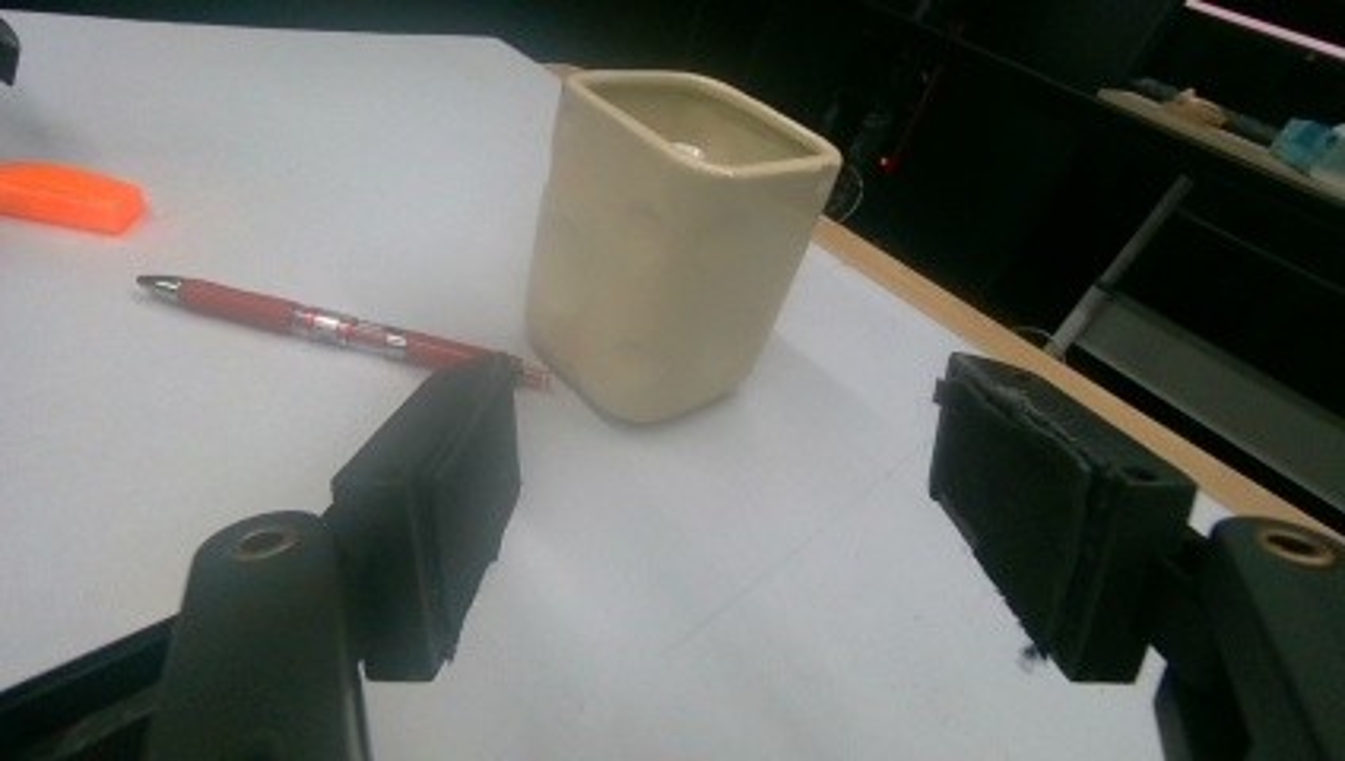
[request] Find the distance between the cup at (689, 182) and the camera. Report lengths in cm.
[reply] 19.9 cm
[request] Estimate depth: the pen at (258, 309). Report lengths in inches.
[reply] 9.7 in
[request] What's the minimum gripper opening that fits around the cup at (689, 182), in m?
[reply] 0.093 m
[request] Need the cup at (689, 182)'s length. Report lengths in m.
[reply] 0.133 m
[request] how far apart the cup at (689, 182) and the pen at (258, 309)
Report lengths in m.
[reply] 0.165 m
